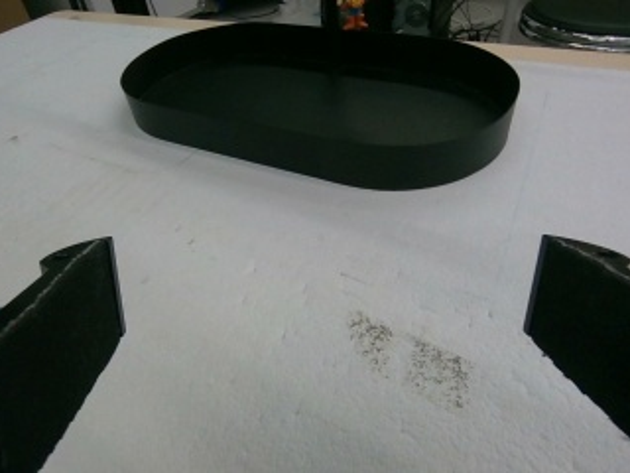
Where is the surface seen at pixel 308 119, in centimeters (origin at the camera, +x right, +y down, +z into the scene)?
(-0.6, -8.5, 31.1)

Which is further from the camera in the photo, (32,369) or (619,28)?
(619,28)

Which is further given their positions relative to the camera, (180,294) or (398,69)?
(398,69)

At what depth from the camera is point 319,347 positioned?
0.18 metres

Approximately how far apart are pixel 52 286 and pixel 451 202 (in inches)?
8.25

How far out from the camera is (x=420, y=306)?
0.19m

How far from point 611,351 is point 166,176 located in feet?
0.82

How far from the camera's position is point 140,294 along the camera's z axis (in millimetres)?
202

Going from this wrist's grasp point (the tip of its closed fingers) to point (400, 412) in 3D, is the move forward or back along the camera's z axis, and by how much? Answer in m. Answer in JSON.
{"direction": "forward", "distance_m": 0.044}

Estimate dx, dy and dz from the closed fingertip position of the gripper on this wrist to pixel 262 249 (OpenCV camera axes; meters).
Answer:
(-0.026, 0.000, 0.108)

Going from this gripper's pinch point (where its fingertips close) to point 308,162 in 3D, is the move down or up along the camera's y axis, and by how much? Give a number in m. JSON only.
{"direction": "up", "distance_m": 0.050}

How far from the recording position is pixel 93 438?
0.15 m

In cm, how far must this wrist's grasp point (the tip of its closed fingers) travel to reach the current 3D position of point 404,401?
7.9

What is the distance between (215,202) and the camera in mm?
250

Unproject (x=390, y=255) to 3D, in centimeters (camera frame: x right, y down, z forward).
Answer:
(3.6, 0.9, 21.3)

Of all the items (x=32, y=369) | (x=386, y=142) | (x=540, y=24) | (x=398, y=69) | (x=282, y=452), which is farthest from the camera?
(x=540, y=24)

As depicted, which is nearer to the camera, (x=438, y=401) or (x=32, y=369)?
(x=32, y=369)

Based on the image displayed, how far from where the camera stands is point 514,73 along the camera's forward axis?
27.7 centimetres

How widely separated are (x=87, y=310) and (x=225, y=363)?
0.11 m

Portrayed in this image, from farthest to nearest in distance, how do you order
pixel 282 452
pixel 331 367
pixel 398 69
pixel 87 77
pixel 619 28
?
1. pixel 619 28
2. pixel 87 77
3. pixel 398 69
4. pixel 331 367
5. pixel 282 452

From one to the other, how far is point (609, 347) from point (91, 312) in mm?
93

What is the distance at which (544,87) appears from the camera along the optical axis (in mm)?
322

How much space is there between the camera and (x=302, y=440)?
5.94 inches

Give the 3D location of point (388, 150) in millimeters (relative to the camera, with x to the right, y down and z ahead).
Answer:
(39, -45, 231)

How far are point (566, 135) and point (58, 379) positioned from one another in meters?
0.30

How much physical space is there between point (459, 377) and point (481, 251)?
0.226 ft

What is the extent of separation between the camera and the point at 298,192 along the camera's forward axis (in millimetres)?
253
